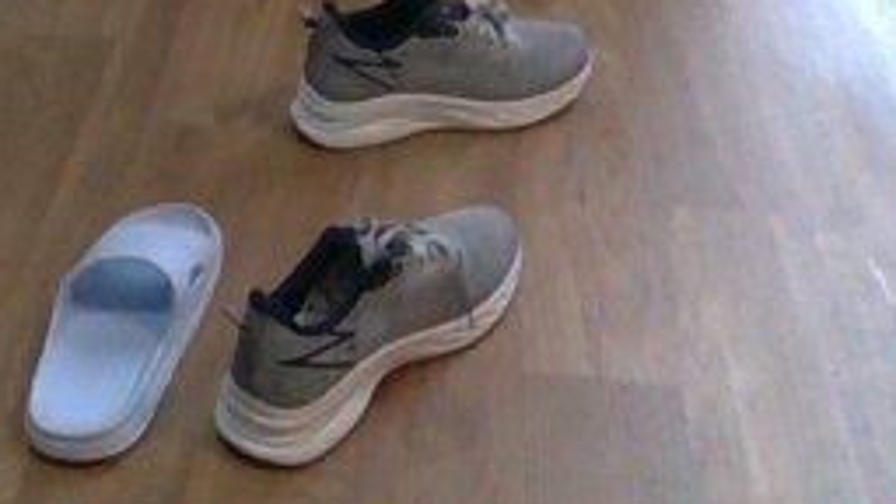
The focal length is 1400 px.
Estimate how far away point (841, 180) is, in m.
1.028
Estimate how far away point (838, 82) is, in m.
1.149
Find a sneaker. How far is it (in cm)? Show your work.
Position in the image: (390, 295)
Edge pixels: (311, 253), (395, 366)
Span in the image = sqrt((395 - 311)**2 + (366 - 253)**2) = 141 px
Actual span ~ 8.2 cm
Distance = focal length * actual span / span in the image = 1400 * 8.2 / 141 = 81.4 cm
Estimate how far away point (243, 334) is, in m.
0.809
